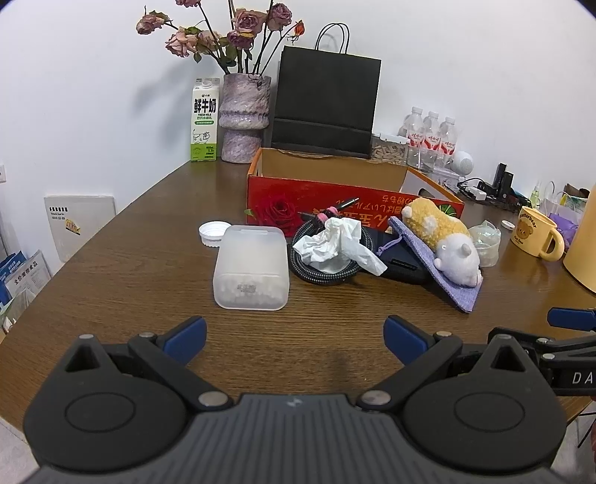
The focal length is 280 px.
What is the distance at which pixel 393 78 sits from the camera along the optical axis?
27.03 inches

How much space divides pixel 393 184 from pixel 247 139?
38.8 cm

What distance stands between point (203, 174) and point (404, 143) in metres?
0.530

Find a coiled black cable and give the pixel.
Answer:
[306, 260]

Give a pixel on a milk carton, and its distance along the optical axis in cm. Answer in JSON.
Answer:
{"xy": [203, 121], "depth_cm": 66.2}

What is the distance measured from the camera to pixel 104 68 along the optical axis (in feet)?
2.044

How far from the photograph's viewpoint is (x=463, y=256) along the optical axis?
10.73 inches

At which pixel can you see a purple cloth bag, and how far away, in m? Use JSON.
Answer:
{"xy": [451, 286], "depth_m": 0.280}

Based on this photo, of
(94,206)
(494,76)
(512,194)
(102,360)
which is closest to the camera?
(102,360)

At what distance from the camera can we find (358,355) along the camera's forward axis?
20.8 centimetres

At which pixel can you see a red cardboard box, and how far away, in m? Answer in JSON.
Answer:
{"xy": [316, 203], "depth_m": 0.369}

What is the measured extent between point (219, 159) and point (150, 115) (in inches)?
12.21

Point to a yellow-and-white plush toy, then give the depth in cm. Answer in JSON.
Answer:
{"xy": [443, 238], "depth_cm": 31.6}

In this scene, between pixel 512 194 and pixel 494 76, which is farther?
pixel 512 194

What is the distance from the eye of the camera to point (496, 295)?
0.966ft

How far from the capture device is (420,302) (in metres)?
0.274

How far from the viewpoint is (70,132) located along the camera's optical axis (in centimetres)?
71.7

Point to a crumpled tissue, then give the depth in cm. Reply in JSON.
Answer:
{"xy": [337, 243], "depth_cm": 28.1}

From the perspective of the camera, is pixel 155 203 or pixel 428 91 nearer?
pixel 155 203

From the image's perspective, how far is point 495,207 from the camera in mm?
702

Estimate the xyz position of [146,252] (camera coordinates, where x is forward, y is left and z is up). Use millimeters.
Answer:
(301, 180, -4)

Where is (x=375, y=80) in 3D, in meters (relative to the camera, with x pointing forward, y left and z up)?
(0.595, -0.202, 0.429)

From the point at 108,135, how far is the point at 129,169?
15.4 centimetres
